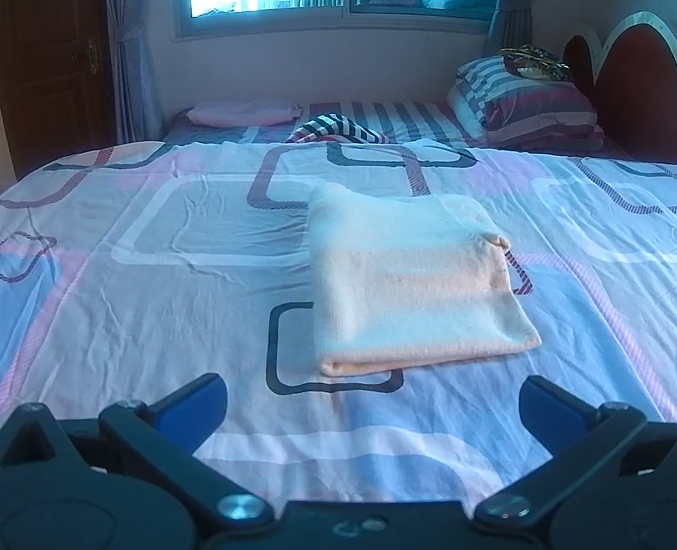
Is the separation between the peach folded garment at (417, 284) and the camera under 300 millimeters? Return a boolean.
false
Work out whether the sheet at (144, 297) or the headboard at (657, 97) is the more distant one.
the headboard
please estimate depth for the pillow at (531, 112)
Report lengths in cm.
148 centimeters
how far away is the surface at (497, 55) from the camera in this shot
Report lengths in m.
1.77 meters
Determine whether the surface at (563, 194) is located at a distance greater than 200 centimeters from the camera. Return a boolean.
false
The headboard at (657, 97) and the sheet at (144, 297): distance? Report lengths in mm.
1741 millimeters
